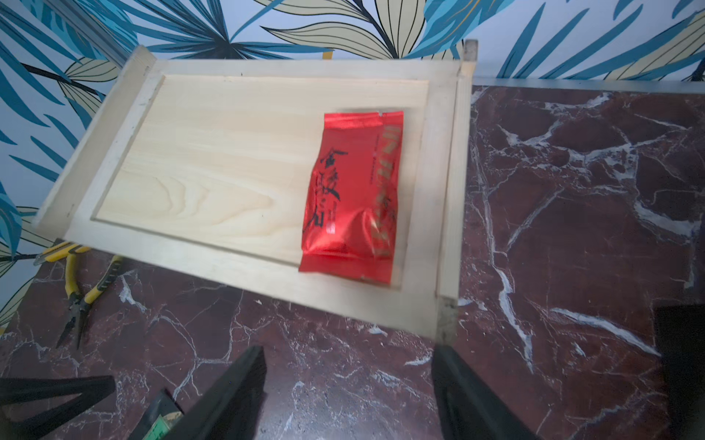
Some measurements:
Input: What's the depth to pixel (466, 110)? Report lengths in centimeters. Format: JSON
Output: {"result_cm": 16.1}
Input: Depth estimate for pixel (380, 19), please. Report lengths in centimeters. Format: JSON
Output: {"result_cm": 40.5}
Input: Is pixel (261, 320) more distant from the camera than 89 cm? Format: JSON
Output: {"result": false}
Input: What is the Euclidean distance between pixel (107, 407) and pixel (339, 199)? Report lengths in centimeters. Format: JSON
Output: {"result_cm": 50.3}
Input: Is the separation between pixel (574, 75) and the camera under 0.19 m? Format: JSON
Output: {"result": false}
